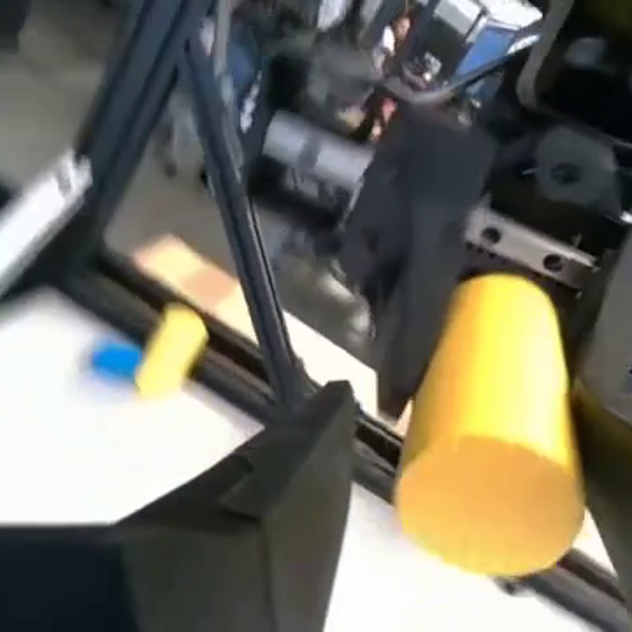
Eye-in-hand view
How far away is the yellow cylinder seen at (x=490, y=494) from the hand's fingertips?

1.0 inches

